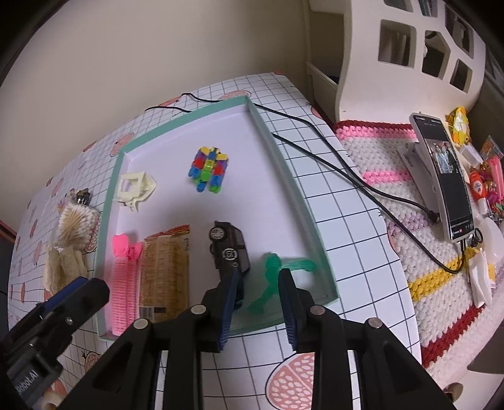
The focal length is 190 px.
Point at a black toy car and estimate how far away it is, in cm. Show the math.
Location: (228, 249)
Opposite edges: (216, 267), (248, 259)
Size in pixels = √((248 − 216)² + (267 − 259)²) = 33 px
Physical size ≈ 2.6 cm
Depth = focal length × physical size ÷ size in pixels = 190 × 2.6 ÷ 33 = 15.0 cm
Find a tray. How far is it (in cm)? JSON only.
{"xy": [260, 198], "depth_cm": 19.6}
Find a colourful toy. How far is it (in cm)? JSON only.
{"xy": [209, 165], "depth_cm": 18.3}
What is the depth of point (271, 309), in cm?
14.7
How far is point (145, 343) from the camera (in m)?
0.054
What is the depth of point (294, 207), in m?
0.182
